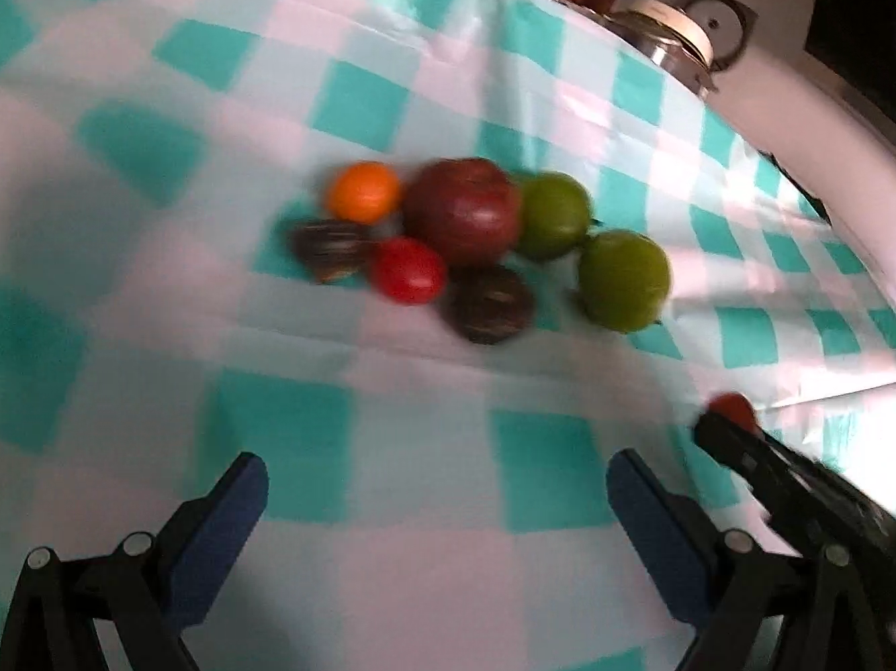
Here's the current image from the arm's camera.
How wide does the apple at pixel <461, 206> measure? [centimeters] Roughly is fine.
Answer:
Around 6 cm, I'd say.
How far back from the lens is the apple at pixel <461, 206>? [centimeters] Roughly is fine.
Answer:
It's 19 cm away.
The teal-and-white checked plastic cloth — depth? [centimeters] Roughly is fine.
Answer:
The camera is 11 cm from the teal-and-white checked plastic cloth.
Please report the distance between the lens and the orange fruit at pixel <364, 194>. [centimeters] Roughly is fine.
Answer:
The camera is 20 cm from the orange fruit at pixel <364, 194>.
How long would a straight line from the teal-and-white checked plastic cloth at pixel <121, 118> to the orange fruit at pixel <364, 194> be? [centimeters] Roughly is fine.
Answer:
About 13 cm, straight-line.
